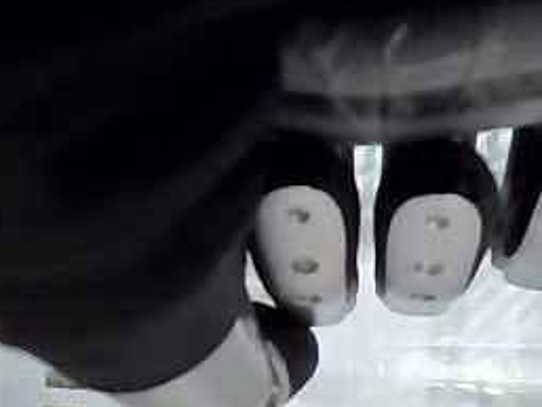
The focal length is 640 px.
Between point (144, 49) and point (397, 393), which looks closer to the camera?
point (144, 49)

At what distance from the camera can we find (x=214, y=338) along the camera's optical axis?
0.284 ft

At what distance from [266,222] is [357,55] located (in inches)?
1.13

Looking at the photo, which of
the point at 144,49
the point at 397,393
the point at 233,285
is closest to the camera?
the point at 144,49

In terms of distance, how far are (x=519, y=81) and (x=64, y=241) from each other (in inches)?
1.94

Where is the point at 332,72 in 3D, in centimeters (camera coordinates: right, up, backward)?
(0.7, 1.4, -7.4)

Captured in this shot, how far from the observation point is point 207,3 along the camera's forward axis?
5.8 centimetres

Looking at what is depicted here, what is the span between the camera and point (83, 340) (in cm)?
7.7

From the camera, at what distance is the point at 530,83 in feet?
0.225

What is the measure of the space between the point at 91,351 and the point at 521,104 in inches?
2.26

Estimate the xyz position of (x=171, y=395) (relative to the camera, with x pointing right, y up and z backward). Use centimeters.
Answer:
(-1.5, -2.8, -9.2)

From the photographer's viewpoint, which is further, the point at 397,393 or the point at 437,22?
the point at 397,393

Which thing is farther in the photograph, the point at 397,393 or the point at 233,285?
the point at 397,393

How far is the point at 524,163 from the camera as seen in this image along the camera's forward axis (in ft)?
0.287

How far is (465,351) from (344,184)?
12.06 inches

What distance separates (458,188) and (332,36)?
2.8 centimetres

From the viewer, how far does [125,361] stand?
81 mm

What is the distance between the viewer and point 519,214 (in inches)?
3.65

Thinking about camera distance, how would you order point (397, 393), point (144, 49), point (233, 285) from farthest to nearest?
point (397, 393)
point (233, 285)
point (144, 49)

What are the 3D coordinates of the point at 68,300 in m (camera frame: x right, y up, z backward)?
(-0.023, -0.011, -0.072)

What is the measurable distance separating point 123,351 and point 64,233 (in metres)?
0.022

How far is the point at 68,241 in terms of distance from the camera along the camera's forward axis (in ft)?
0.214

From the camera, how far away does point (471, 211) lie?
88mm
